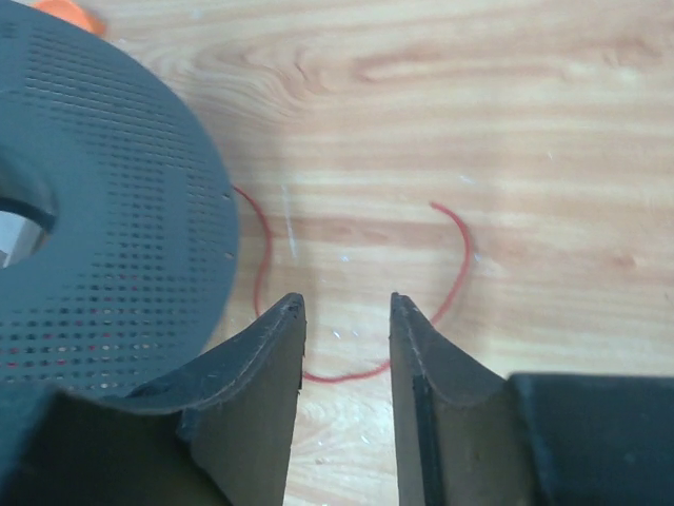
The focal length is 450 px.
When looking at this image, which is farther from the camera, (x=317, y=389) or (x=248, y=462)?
(x=317, y=389)

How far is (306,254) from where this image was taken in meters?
0.253

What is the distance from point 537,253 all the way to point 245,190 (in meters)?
0.168

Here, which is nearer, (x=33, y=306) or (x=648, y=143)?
(x=33, y=306)

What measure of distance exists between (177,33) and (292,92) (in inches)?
4.32

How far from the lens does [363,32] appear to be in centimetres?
26.0

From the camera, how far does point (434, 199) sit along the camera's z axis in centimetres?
22.9

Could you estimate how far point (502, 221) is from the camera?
21.5cm

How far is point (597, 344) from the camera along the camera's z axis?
19.2 cm

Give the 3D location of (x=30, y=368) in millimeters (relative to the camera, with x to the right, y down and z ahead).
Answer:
(-105, 40, 160)

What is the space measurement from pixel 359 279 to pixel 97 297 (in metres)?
0.121

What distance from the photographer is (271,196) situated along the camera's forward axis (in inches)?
10.52

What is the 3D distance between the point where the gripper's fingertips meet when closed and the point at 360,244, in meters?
0.095

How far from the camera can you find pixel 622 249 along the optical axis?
0.634ft

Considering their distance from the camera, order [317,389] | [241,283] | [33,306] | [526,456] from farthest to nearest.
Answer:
1. [241,283]
2. [317,389]
3. [33,306]
4. [526,456]

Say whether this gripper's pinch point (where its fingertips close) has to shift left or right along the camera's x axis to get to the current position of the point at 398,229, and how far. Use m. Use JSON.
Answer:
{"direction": "right", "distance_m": 0.031}

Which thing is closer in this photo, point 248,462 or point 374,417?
point 248,462

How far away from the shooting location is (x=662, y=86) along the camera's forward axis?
0.643ft

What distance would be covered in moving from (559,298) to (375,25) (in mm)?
180

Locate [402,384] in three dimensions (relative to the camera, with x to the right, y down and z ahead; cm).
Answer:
(1.2, 2.4, 8.3)

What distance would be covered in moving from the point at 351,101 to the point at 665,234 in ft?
0.557

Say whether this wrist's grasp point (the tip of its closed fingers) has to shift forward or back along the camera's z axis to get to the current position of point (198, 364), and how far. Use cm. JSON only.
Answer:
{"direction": "back", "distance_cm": 5.9}

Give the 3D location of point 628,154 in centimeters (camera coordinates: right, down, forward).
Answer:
(13.3, -4.5, 19.8)

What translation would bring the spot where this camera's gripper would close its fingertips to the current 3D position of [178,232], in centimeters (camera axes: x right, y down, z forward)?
(-7.0, -2.6, 5.0)

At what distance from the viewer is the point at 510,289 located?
20.9 centimetres

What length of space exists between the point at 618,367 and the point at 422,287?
3.64 inches

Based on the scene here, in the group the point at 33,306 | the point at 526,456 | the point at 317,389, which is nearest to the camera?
the point at 526,456
